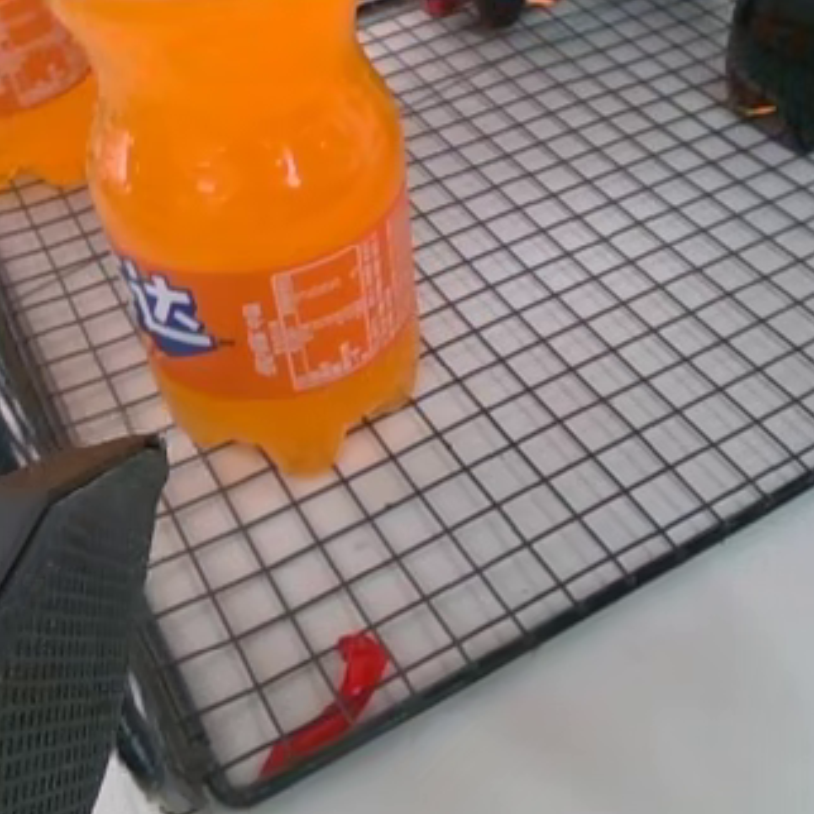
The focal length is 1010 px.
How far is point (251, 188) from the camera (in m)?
0.177
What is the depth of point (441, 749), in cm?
18.6
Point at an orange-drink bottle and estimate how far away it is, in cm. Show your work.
Position in the image: (243, 137)
Edges: (91, 131), (389, 93)
Size in the image = sqrt((389 - 91)^2 + (131 - 93)^2) = 300 px
Actual size: about 5.6 cm
Distance from the camera = focal length * actual size / size in the image = 1010 * 5.6 / 300 = 18.9 cm
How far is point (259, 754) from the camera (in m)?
0.187
